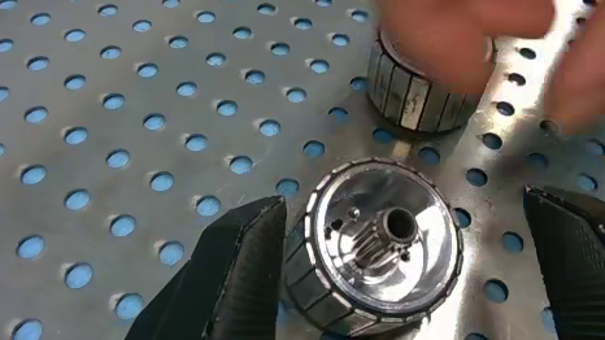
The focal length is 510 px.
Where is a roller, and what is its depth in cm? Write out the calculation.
Location: (377, 249)
Opposite edges: (330, 331), (420, 176)
Apparent size = sqrt((420 - 330)^2 + (331 - 176)^2) = 179 px
Actual size: about 4.2 cm
Depth = focal length * actual size / apparent size = 510 * 4.2 / 179 = 12.0 cm
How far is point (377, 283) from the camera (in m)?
0.108
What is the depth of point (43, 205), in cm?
14.7
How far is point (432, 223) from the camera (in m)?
0.118
